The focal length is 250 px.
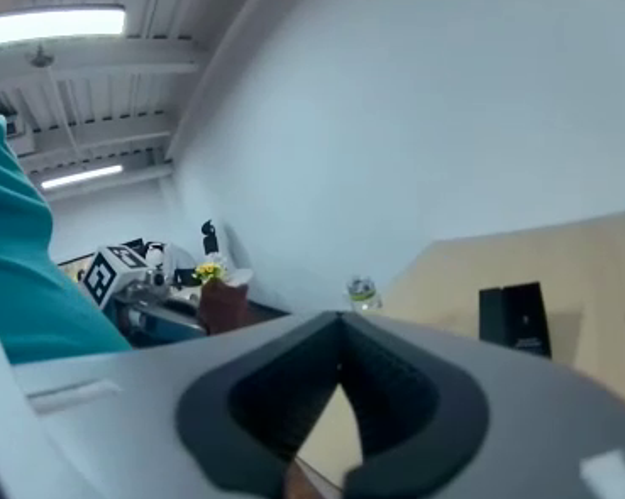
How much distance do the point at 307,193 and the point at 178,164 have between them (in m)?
3.138

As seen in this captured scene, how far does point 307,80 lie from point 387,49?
21.46 inches

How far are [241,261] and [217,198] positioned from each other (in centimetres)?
77.1

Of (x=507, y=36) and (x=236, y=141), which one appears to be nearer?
(x=507, y=36)

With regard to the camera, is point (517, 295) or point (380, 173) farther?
point (380, 173)

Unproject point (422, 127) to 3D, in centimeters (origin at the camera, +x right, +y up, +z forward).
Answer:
(46.3, 50.2, 92.8)

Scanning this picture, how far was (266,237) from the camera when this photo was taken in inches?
89.94

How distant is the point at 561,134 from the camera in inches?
22.25

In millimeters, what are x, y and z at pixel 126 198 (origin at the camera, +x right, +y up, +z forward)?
(-3599, 823, 4339)

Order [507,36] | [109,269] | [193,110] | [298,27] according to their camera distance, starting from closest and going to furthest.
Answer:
[109,269] → [507,36] → [298,27] → [193,110]

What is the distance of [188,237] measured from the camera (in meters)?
4.477

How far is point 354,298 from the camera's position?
53.9 centimetres

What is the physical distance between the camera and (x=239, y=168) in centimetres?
220.8

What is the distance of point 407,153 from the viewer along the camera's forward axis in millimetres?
1032

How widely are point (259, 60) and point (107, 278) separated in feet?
5.942

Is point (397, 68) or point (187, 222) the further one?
point (187, 222)

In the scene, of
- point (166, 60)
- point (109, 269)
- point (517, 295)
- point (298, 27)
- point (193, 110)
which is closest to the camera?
point (109, 269)

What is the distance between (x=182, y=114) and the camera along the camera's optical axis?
2.740 meters

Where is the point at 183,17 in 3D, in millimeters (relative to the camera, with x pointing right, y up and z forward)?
(-1184, 1909, 1528)

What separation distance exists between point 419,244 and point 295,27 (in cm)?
142.6

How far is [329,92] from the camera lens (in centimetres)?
119.2

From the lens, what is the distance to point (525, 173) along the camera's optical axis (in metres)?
0.711

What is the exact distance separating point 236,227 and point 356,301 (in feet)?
7.823
